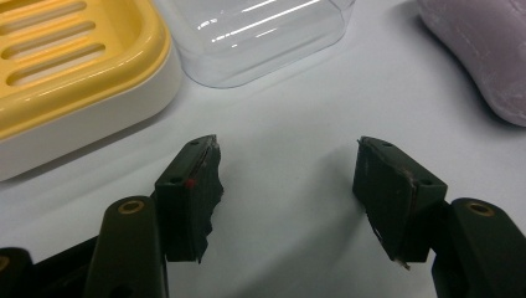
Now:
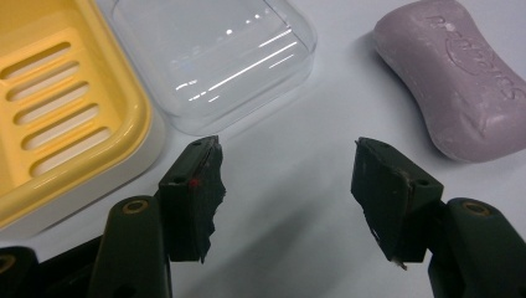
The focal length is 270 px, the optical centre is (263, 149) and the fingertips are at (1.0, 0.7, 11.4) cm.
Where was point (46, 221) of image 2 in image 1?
[25, 162]
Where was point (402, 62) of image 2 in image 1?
[452, 20]
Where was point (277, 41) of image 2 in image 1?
out of view
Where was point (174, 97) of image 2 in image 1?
[193, 34]
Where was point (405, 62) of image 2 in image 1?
[456, 19]
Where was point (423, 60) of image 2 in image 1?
[481, 12]
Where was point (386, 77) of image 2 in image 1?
[427, 43]
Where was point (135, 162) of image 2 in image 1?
[144, 97]
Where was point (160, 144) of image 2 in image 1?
[175, 88]
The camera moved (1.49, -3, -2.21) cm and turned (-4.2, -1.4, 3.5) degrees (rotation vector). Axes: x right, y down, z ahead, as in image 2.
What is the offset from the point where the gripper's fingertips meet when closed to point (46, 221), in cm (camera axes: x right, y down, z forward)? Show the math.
In image 1: (25, 162)
Lens distortion: small
Corrected for the turn = (25, 162) rotated by (4.2, 1.4, -3.5) degrees = (38, 156)
Shift in y = 156 − 221 = -65 px
Pixels from centre = 156 − 149 = 7 px
Depth = (focal length × move down − pixels from centre × move ahead) ÷ shift = (270 × (-3) − 7 × (-2.21)) ÷ (-65) = (-810 − (-15.47)) ÷ (-65) = -794.53 ÷ (-65) = 12.2 cm
Right of the camera = (x − centre x) × depth ÷ focal length = (46 − 263) × 12.2 ÷ 270 = -9.8 cm
Down from the camera = (y − centre y) × depth ÷ focal length = (221 − 149) × 12.2 ÷ 270 = 3.3 cm
From the fingertips = (right, down, depth) − fingertips = (-9.8, 3.3, 12.2) − (1.0, 0.7, 11.4) = (-10.8, 2.6, 0.8) cm
Is that point where the fingertips would close? no
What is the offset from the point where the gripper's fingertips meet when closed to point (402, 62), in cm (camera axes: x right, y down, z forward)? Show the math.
In image 1: (452, 20)
Lens distortion: small
Corrected for the turn = (452, 20) rotated by (4.2, 1.4, -3.5) degrees = (461, -20)
Shift in y = -20 − 62 = -82 px
Pixels from centre = -20 − 149 = -169 px
Depth = (focal length × move down − pixels from centre × move ahead) ÷ shift = (270 × (-3) − (-169) × (-2.21)) ÷ (-82) = (-810 − 373.49) ÷ (-82) = -1183.49 ÷ (-82) = 14.4 cm
Right of the camera = (x − centre x) × depth ÷ focal length = (402 − 263) × 14.4 ÷ 270 = 7.4 cm
Down from the camera = (y − centre y) × depth ÷ focal length = (62 − 149) × 14.4 ÷ 270 = -4.6 cm
From the fingertips = (right, down, depth) − fingertips = (7.4, -4.6, 14.4) − (1.0, 0.7, 11.4) = (6.4, -5.3, 3.0) cm
Is that point where the fingertips would close? no
